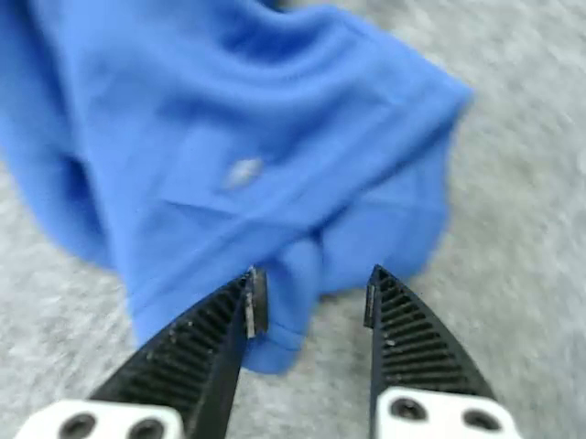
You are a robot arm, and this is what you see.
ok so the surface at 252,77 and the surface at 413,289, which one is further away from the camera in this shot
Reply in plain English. Comparing the surface at 252,77 with the surface at 413,289, the object at greater depth is the surface at 413,289.
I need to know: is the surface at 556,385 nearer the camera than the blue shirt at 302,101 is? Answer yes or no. no
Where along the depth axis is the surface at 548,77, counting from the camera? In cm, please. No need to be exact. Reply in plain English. The depth at the surface at 548,77 is 15 cm.
